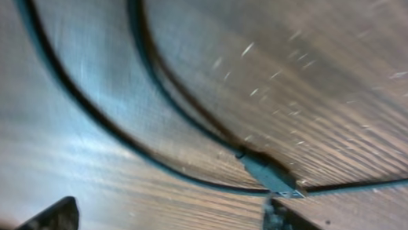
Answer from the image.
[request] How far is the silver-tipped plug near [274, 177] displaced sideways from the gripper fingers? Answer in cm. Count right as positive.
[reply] 5.6
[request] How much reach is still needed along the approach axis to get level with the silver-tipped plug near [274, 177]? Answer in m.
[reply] 0.038
